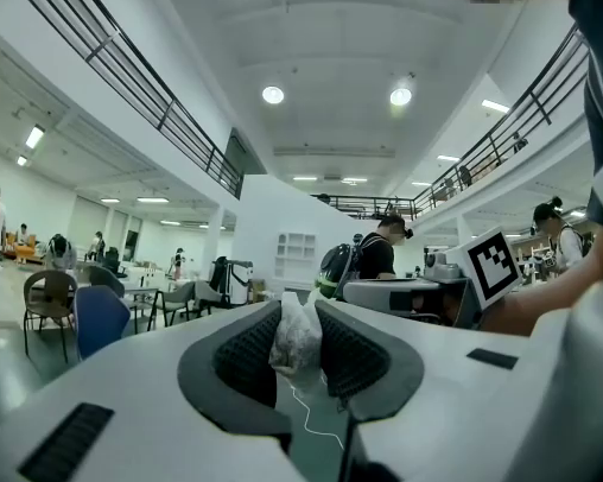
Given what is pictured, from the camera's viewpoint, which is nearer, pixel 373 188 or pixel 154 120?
pixel 154 120

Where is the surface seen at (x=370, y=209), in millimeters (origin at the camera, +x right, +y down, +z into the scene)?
(3094, -1345, 7610)

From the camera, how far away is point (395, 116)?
5263 mm

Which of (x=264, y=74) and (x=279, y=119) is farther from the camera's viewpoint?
(x=279, y=119)

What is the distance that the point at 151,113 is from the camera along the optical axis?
207.2 centimetres

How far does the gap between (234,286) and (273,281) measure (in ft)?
4.174

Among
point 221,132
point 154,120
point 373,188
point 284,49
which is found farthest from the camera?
point 373,188

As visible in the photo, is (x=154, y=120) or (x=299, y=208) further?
(x=299, y=208)

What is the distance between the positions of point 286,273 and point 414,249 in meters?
6.020

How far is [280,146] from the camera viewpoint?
783.2 centimetres

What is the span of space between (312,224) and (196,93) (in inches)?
192.29

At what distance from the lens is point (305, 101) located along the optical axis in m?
5.144

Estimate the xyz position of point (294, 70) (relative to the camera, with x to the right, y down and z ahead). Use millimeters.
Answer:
(-167, -5089, 3964)

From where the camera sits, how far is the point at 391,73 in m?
3.624

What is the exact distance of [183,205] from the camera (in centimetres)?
539.7

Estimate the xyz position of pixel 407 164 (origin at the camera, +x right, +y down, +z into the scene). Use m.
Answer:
(4.906, -3.360, 7.049)

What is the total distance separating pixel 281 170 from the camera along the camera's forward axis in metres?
9.817

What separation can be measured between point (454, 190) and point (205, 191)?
7446 millimetres

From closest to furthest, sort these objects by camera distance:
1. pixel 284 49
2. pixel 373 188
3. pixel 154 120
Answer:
pixel 154 120, pixel 284 49, pixel 373 188

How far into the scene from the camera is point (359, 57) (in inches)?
132.32

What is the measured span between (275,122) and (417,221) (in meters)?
6.932

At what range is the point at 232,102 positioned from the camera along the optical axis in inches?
168.53

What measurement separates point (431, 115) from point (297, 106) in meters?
4.802
